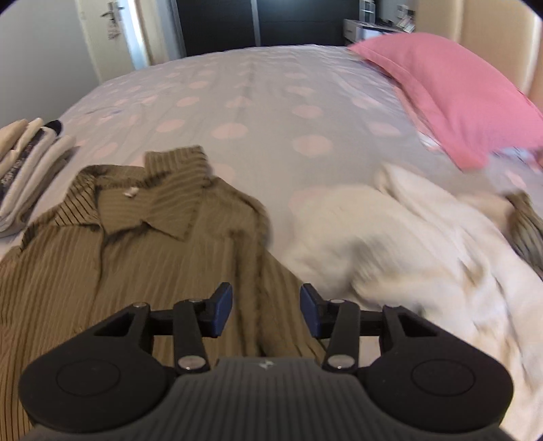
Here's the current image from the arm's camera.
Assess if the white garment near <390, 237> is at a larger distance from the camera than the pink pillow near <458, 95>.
Nope
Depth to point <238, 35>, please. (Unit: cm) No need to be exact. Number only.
154
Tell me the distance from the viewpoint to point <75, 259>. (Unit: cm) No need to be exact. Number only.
29
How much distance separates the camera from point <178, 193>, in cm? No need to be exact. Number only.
34
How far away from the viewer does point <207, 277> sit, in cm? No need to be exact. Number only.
27
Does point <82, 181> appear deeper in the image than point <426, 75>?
Nope
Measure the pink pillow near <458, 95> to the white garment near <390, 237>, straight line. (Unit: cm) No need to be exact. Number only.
46
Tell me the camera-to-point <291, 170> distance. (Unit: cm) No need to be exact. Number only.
39
